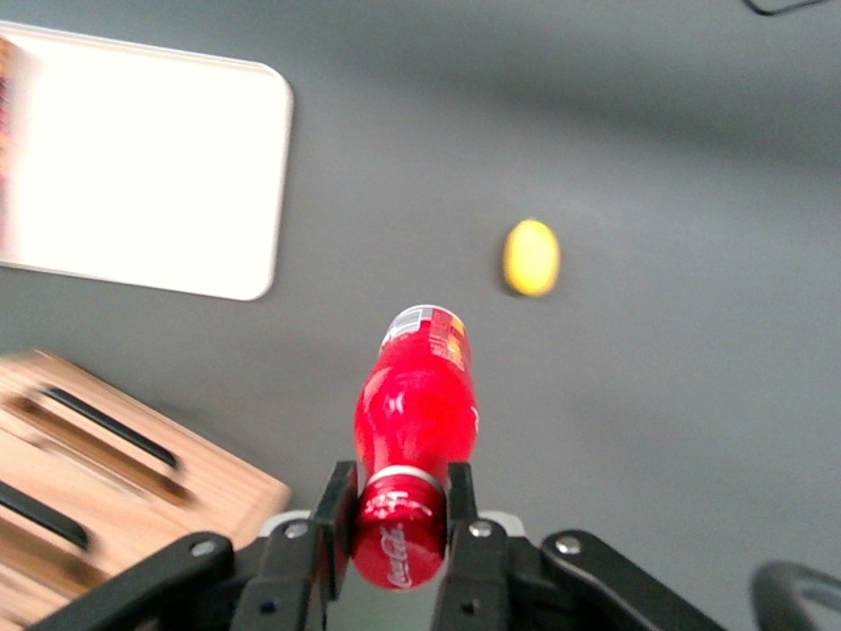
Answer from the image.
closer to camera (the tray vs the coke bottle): coke bottle
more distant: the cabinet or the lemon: lemon
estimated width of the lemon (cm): 6.5
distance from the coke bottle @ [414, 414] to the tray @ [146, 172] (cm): 56.0
